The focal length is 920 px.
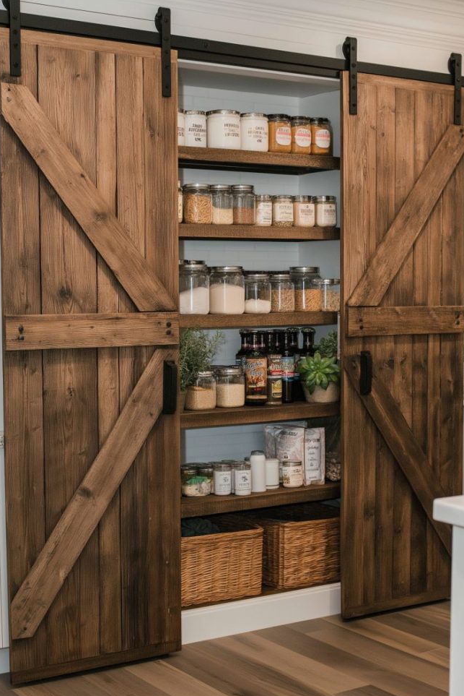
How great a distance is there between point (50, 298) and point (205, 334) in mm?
872

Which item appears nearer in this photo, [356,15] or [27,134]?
[27,134]

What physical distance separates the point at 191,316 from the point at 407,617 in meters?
1.65

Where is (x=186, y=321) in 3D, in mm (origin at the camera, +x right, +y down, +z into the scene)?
(-184, -108, 3728)

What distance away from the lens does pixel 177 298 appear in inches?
140

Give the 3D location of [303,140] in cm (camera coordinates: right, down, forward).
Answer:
(31, -91, 403)

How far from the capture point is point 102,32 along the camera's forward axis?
339 cm

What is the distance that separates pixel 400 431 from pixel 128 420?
131cm

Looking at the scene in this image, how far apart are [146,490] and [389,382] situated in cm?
123

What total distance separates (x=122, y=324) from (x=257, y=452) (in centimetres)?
96

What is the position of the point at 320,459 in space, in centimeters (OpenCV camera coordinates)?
(40, 50, 414)

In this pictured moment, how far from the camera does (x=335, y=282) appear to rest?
4.13 metres

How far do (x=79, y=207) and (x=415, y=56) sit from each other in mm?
1796

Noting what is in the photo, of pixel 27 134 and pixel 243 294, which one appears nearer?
pixel 27 134

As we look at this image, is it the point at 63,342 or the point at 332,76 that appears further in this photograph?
the point at 332,76

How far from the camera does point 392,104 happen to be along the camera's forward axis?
403cm

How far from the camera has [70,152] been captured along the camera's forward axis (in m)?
3.32

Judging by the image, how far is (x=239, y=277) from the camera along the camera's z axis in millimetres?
3915

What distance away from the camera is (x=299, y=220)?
13.4 feet

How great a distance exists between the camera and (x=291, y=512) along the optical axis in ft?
14.2

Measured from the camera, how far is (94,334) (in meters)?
3.38
